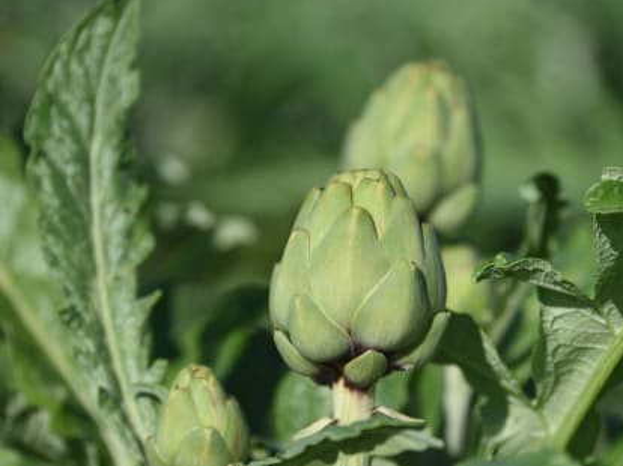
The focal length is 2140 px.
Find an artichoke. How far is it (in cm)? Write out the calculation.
Position in the image: (358, 283)
Opposite edges: (346, 381), (372, 170)
Size in the image = √((372 - 346)² + (381 - 170)²) = 213 px
True size ≈ 10.2 cm
Distance = focal length · true size / size in the image = 2140 · 10.2 / 213 = 102.5 cm
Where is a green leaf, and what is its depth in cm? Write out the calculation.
Position in the image: (358, 441)
Opposite edges: (252, 463), (438, 439)
Size in the image = √((438 - 252)² + (463 - 439)²) = 188 px
True size ≈ 8.9 cm
Distance = focal length · true size / size in the image = 2140 · 8.9 / 188 = 101.3 cm
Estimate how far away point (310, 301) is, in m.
1.027
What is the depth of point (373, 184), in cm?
103.3
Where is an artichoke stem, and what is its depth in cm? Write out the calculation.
Position in the image: (351, 414)
Opposite edges: (342, 378), (354, 465)
Size in the image = √((354 - 342)² + (465 - 378)²) = 88 px
True size ≈ 4.3 cm
Distance = focal length · true size / size in the image = 2140 · 4.3 / 88 = 104.6 cm
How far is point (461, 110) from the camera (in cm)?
130.4
